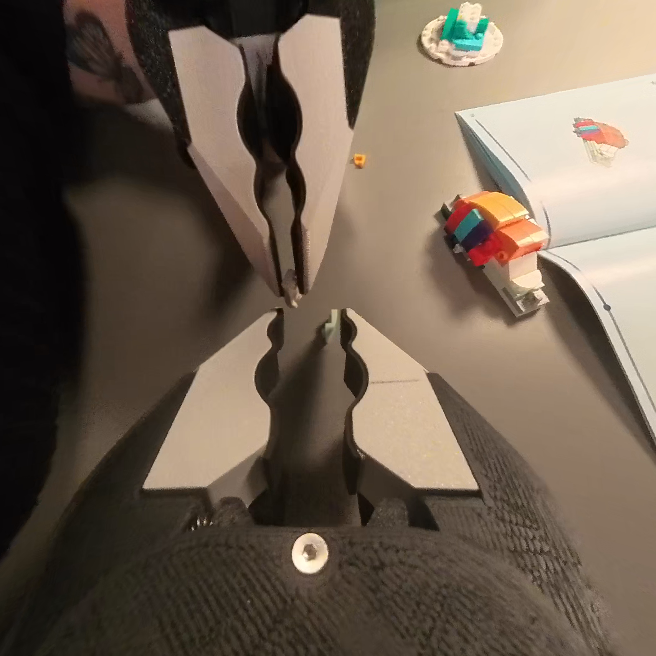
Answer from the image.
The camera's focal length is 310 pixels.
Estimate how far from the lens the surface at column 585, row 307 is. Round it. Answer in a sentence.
The range from the camera to the surface at column 585, row 307 is 0.17 m.
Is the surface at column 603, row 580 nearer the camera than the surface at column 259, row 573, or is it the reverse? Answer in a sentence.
Out of the surface at column 603, row 580 and the surface at column 259, row 573, closest to the camera is the surface at column 259, row 573.
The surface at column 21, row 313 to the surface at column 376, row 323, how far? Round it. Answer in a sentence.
The 3D distance between the surface at column 21, row 313 and the surface at column 376, row 323 comes to 0.16 m.
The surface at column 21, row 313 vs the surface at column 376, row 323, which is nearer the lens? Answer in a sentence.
Comparing how far the surface at column 21, row 313 and the surface at column 376, row 323 are from the camera, the nearer is the surface at column 21, row 313.
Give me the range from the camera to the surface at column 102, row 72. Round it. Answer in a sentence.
In camera coordinates, the surface at column 102, row 72 has a depth of 0.19 m.
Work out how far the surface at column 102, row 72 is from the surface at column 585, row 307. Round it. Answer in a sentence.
A string stretched from the surface at column 102, row 72 to the surface at column 585, row 307 would measure 0.31 m.
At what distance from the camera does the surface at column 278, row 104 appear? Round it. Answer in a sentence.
The surface at column 278, row 104 lies at roughly 0.13 m from the camera.
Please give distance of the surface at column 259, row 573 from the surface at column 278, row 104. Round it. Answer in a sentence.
The 3D distance between the surface at column 259, row 573 and the surface at column 278, row 104 comes to 0.16 m.
